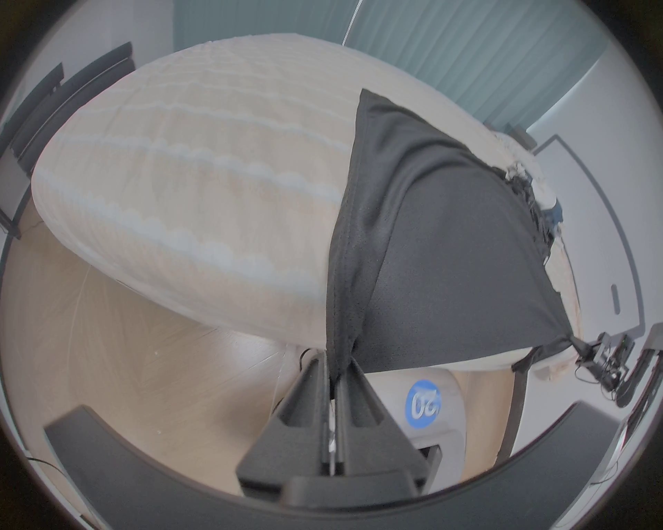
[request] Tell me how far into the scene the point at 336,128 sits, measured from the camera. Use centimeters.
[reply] Looks like 18.2 cm.
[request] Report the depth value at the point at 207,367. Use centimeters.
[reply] The point at 207,367 sits about 37.2 cm away.
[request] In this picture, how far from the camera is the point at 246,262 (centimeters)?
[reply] It's roughly 10.8 cm from the lens.
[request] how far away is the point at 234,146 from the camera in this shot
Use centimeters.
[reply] 13.1 cm from the camera.
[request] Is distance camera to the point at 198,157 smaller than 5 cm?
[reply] no
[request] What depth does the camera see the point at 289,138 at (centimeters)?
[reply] It's about 15.3 cm away.
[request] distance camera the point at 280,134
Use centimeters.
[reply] The point at 280,134 sits about 15.2 cm away.
